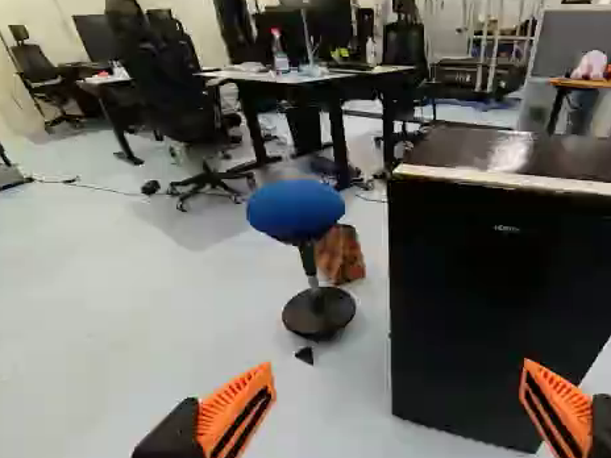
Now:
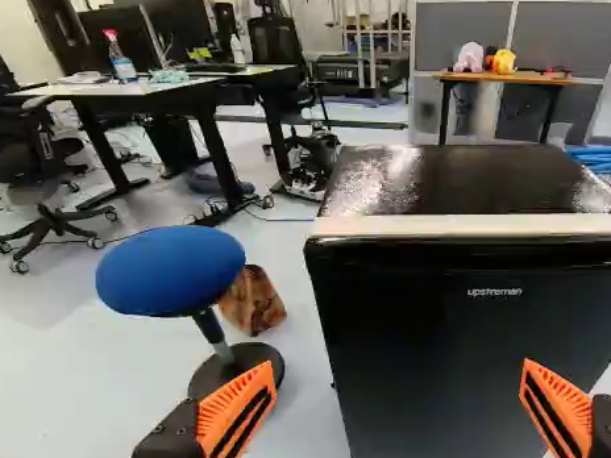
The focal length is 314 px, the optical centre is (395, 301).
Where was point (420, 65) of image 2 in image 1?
[538, 71]
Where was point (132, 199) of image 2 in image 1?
[267, 170]
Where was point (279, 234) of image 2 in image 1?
[373, 211]
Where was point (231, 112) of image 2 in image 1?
[355, 107]
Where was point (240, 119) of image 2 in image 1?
[361, 114]
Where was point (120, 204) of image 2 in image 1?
[258, 173]
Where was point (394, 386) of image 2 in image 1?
[432, 306]
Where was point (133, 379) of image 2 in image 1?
[246, 298]
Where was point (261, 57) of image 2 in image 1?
[389, 58]
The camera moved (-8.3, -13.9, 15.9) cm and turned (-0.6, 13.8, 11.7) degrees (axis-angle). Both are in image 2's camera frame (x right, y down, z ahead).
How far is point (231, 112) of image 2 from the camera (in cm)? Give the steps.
Same point in image 1: (355, 107)
Lens distortion: small
With the camera's turn undone = (355, 107) rotated by (0.6, -13.8, -11.7) degrees = (230, 108)
Disparity in y = 108 − 112 = -4 px, too small to triangulate
Depth ≈ 462.1 cm
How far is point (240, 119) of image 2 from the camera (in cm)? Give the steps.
Same point in image 1: (361, 114)
Lens distortion: small
With the camera's turn undone = (361, 114) rotated by (0.6, -13.8, -11.7) degrees = (239, 115)
Disparity in y = 115 − 119 = -4 px, too small to triangulate
Depth ≈ 430.2 cm
